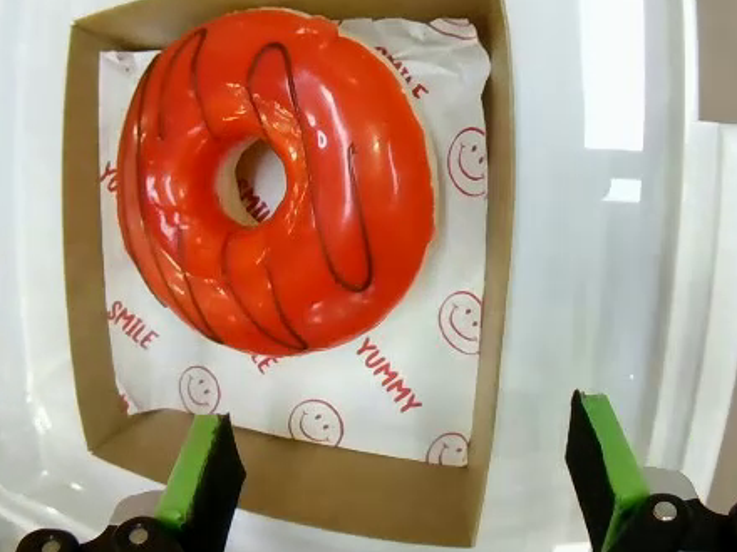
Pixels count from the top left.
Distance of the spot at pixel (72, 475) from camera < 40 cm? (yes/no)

yes

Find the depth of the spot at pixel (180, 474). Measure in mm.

about 119 mm

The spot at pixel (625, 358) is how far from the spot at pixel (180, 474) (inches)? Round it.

about 5 in

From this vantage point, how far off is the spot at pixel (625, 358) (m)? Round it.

about 0.16 m

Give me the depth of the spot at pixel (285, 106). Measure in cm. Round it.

about 13 cm

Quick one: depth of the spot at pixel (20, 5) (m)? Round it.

about 0.21 m

